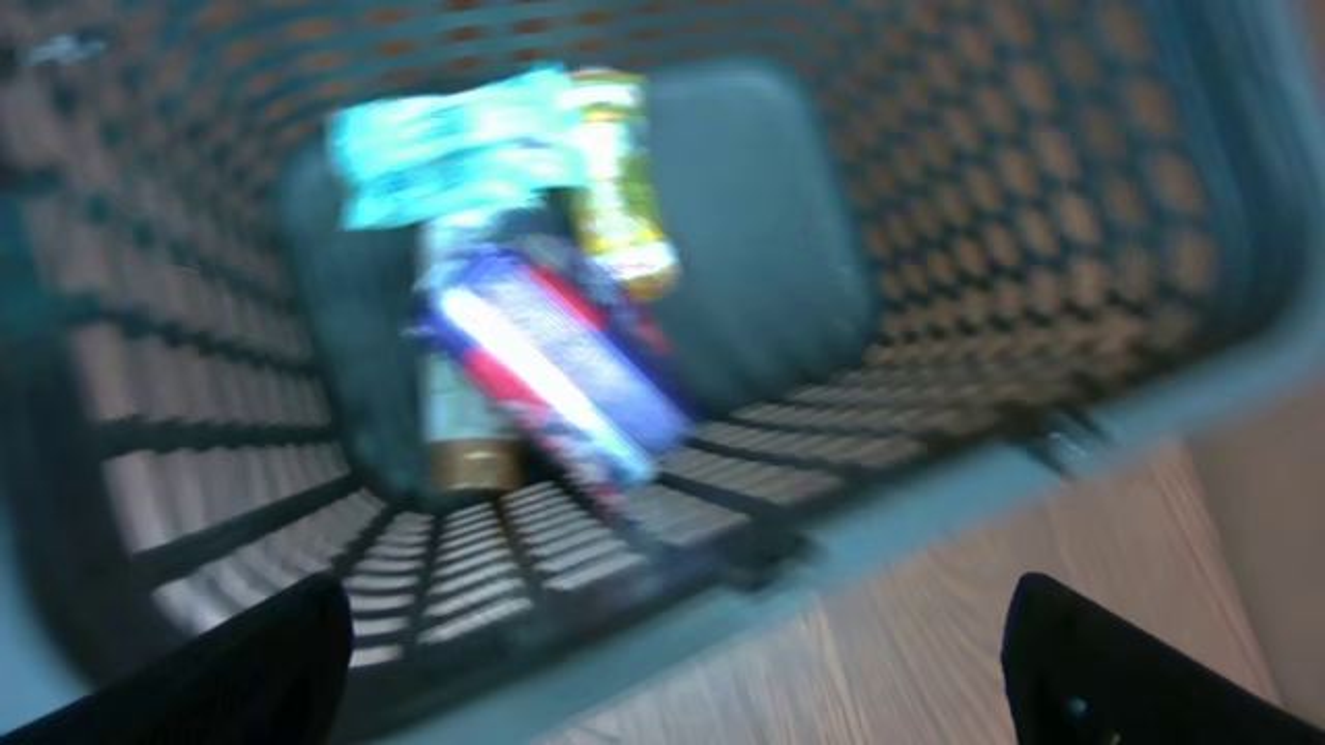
Operator: Before I do anything, I need to know how wide the teal wipes pack is. I need it in metres.
Robot: Approximately 0.07 metres
Operator: Give the true size of the teal wipes pack along its longest axis. I need it in metres.
Robot: Approximately 0.13 metres
Operator: Camera-to-basket range in metres?
Robot: Approximately 0.38 metres
Operator: How far from the camera would you say the teal wipes pack is in metres?
Robot: Approximately 0.38 metres
